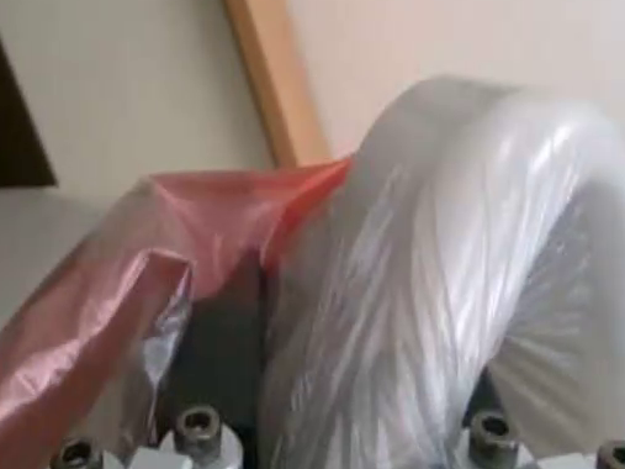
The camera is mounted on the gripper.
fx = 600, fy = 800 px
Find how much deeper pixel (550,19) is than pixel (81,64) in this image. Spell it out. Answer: thirty-one centimetres
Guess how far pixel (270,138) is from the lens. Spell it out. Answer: thirty-eight centimetres
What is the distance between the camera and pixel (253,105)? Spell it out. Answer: thirty-eight centimetres
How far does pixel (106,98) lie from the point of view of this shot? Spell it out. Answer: thirty-eight centimetres
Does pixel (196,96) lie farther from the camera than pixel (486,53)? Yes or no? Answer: no
